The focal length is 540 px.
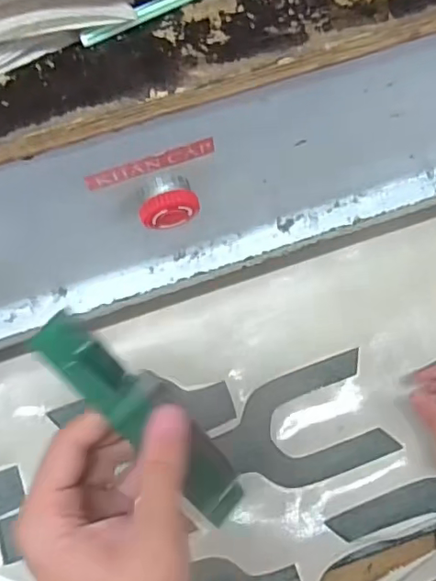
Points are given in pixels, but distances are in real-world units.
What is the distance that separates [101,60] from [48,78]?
0.094 feet

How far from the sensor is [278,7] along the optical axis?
0.916ft

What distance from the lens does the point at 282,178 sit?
468mm

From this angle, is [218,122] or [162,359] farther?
[162,359]

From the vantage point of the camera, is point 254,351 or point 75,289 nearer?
point 75,289

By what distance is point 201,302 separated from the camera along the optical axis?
0.557 m

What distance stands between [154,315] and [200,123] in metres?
0.193

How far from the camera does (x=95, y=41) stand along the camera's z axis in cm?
27.7

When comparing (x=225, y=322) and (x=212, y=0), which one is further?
(x=225, y=322)

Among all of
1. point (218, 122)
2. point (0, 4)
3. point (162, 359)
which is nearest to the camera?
point (0, 4)

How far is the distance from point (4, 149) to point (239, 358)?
12.86 inches

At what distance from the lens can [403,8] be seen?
10.76 inches

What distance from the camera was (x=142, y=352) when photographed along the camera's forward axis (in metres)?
0.520

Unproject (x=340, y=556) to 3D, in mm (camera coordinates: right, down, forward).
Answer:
(108, 234, 474)

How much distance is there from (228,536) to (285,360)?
0.171m

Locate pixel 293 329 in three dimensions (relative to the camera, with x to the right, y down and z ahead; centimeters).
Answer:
(7.7, 4.0, 55.0)

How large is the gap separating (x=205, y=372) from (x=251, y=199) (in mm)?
175

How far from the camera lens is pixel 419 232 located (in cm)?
57.5

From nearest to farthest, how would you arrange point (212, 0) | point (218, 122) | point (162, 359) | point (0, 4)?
point (0, 4) < point (212, 0) < point (218, 122) < point (162, 359)

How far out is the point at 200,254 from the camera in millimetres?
471

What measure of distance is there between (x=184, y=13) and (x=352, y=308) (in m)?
0.354

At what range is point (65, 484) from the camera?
27.4 cm

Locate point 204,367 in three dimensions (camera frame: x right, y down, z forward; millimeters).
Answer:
(-13, 76, 532)
